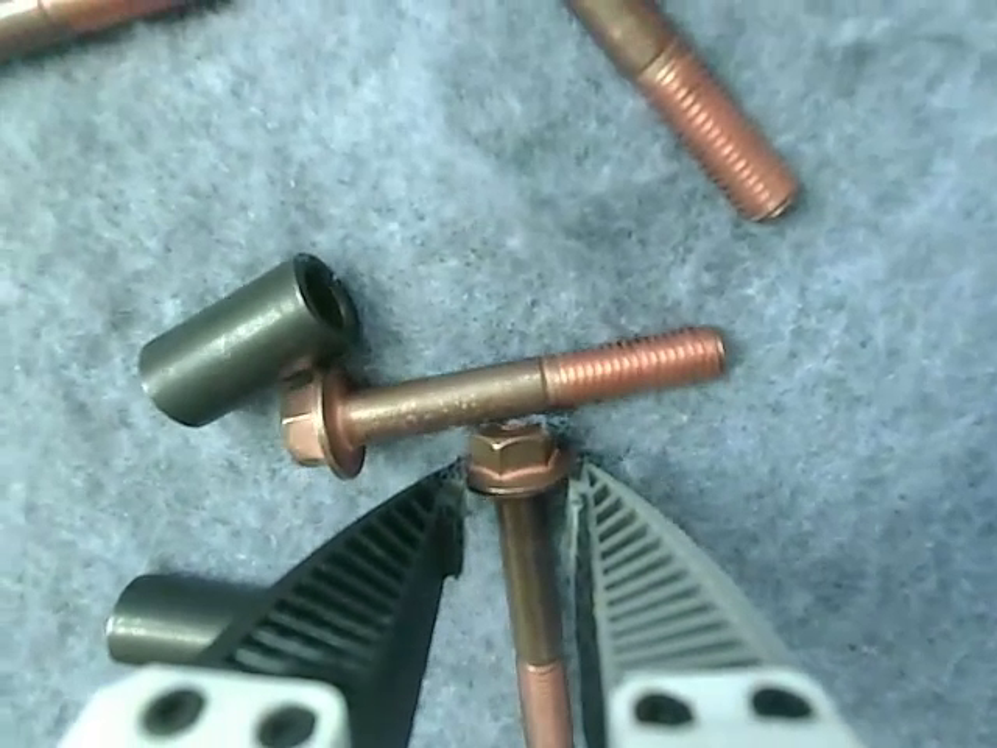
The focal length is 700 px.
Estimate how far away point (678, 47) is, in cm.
9.3
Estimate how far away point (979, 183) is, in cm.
10.0
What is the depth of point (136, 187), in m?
0.111
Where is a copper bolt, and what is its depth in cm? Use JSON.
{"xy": [331, 421], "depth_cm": 11.0}
